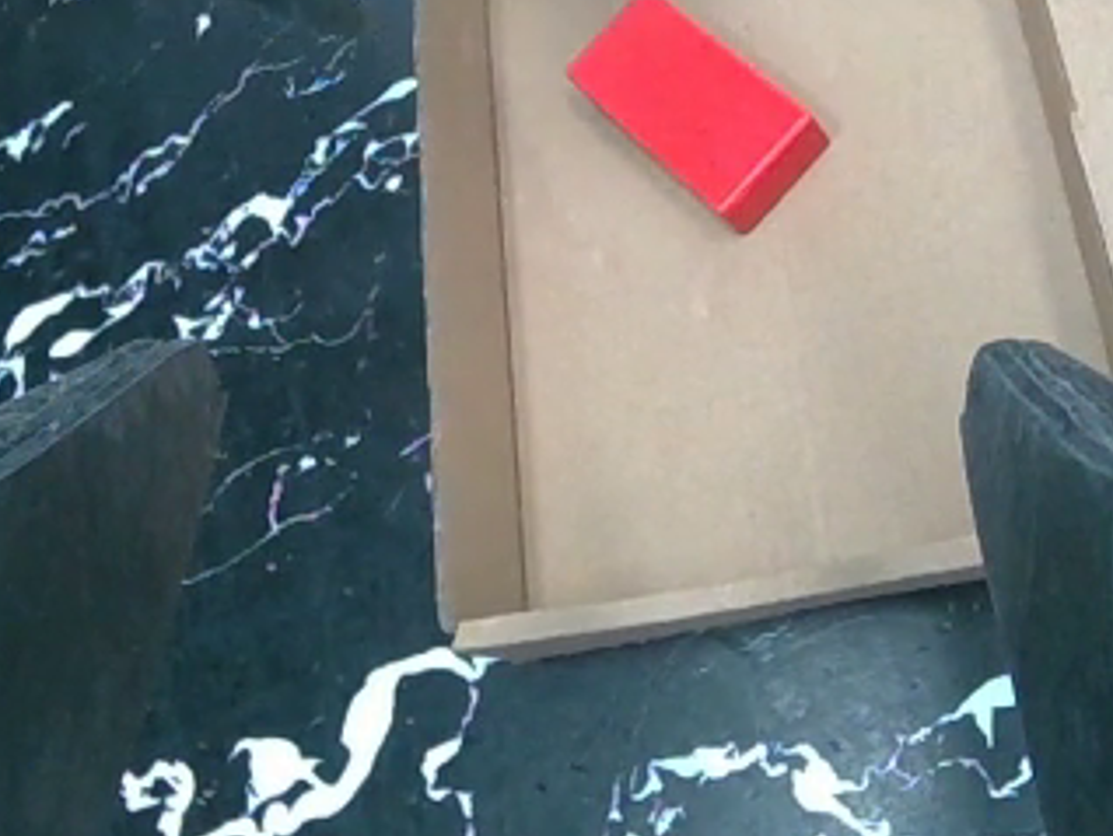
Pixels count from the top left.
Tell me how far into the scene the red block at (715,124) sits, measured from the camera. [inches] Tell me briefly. In this image, the depth of the red block at (715,124) is roughly 11.7 in.
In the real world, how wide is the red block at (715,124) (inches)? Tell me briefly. A grasp on the red block at (715,124) requires a jaw opening of about 1.1 in.
